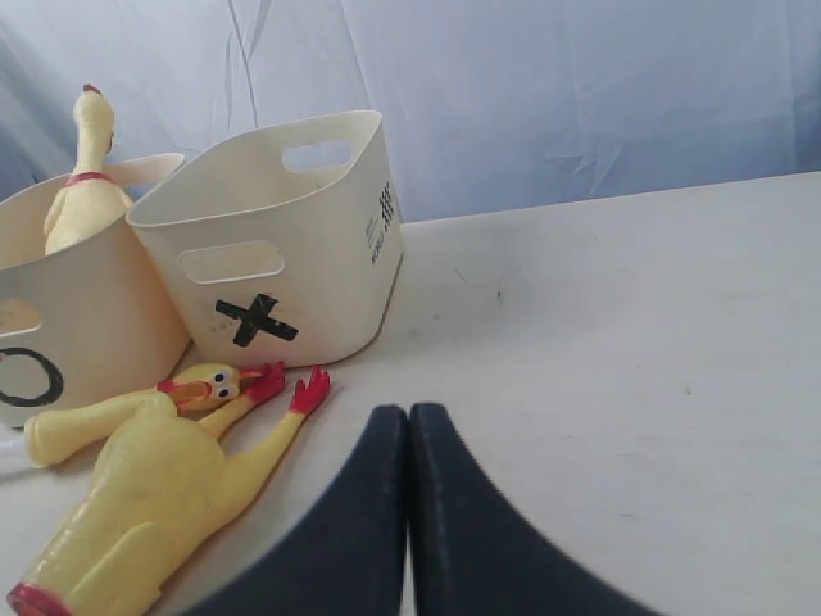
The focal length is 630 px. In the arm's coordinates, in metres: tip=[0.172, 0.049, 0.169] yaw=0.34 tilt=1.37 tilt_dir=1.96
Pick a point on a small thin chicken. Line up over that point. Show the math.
Small thin chicken: at (104, 416)
Where the gripper would land: below the image
Gap right in the image ≈ -0.256 m
Gap up in the image ≈ 0.248 m
Image right, in the arm's axes = (cos(yaw), sin(yaw)) = (cos(0.34), sin(0.34)) = (0.943, 0.333)
Image up, in the arm's axes = (-sin(yaw), cos(yaw)) = (-0.333, 0.943)
Move = gap right × image right + gap up × image up = -0.256 × (0.943, 0.333) + 0.248 × (-0.333, 0.943) = (-0.324, 0.149) m
New position = tip + move = (0.172, 0.049) + (-0.324, 0.149) = (-0.152, 0.198) m
Length of the move = √((-0.324)² + 0.149²) = 0.357 m
Lined up already (within 0.02 m)? 0.357 ≥ 0.02, so no
